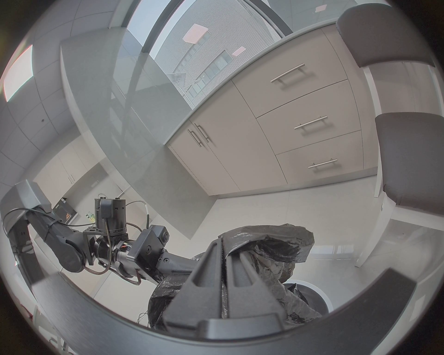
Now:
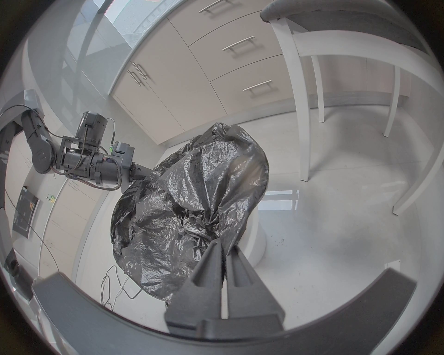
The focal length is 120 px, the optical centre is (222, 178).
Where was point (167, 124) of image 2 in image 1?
[223, 182]
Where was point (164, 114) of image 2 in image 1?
[221, 174]
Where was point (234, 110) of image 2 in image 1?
[295, 181]
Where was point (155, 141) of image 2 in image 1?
[207, 193]
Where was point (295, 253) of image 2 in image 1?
out of view
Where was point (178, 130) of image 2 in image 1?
[233, 189]
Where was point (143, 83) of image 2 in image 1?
[203, 144]
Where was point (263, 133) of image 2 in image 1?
[323, 208]
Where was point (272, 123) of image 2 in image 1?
[331, 195]
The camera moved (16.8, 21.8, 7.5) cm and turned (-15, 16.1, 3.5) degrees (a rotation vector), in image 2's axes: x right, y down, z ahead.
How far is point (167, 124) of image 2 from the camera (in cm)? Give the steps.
In image 1: (223, 182)
Lens distortion: too large to triangulate
Estimated depth ≈ 85.0 cm
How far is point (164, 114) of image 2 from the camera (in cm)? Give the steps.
In image 1: (221, 174)
Lens distortion: too large to triangulate
Estimated depth ≈ 77.7 cm
